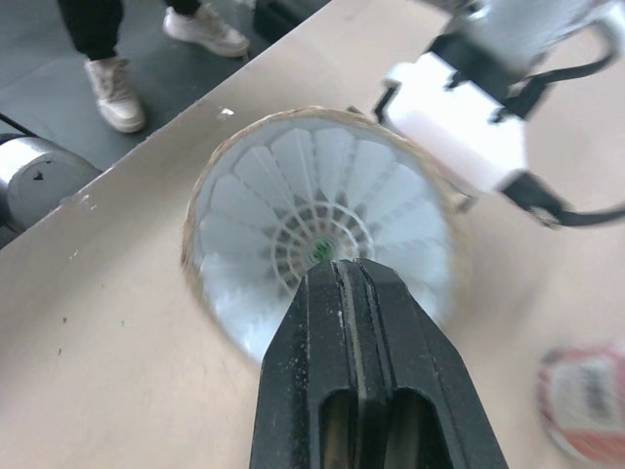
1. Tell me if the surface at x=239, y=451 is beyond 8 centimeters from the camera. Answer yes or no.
yes
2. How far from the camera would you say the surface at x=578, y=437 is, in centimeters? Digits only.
21.9
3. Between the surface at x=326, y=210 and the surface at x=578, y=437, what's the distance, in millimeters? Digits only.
216
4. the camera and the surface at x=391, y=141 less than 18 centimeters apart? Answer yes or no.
yes
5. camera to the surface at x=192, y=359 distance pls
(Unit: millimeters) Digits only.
206
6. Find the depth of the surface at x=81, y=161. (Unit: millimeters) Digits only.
342
